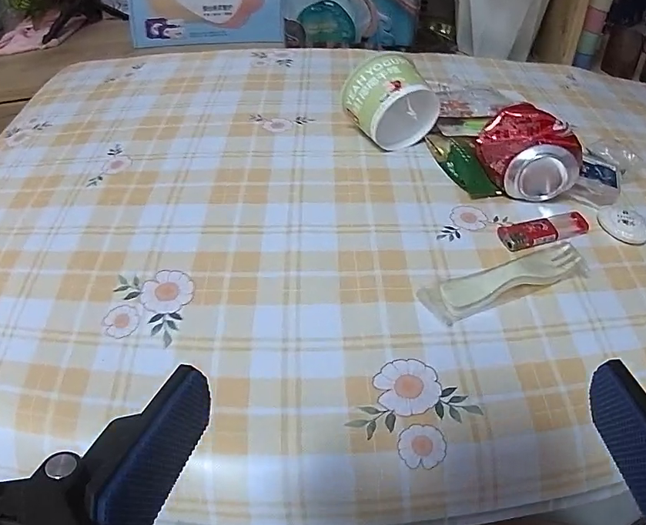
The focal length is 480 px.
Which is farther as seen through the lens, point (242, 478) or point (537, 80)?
point (537, 80)

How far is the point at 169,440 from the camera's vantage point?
0.09 m

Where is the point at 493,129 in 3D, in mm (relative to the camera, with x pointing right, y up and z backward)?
(160, 126, -417)

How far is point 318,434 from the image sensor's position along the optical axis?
0.25 m

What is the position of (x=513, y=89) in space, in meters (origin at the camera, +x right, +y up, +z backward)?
(0.245, 0.227, -0.555)

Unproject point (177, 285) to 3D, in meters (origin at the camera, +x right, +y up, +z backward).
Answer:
(-0.103, -0.017, -0.324)

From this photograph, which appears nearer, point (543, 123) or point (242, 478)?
point (242, 478)

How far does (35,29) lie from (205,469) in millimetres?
999

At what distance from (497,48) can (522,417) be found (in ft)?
2.00

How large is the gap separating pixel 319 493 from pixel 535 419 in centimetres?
13.2

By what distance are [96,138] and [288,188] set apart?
23.8 cm

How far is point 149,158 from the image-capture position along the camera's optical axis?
0.43 m

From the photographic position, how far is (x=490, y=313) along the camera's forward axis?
0.31 metres

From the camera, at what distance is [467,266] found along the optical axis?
0.34m

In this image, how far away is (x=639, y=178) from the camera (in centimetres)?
42.5

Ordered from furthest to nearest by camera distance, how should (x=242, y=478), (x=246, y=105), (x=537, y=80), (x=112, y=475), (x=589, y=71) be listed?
1. (x=589, y=71)
2. (x=537, y=80)
3. (x=246, y=105)
4. (x=242, y=478)
5. (x=112, y=475)

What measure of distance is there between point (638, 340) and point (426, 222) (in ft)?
0.62

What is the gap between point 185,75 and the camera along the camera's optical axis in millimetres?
564

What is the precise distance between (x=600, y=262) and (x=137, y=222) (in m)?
0.38

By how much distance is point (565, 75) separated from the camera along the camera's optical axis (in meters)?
0.61

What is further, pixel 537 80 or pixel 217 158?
pixel 537 80

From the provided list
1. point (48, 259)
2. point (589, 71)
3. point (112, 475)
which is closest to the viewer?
point (112, 475)

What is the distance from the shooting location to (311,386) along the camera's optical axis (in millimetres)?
272
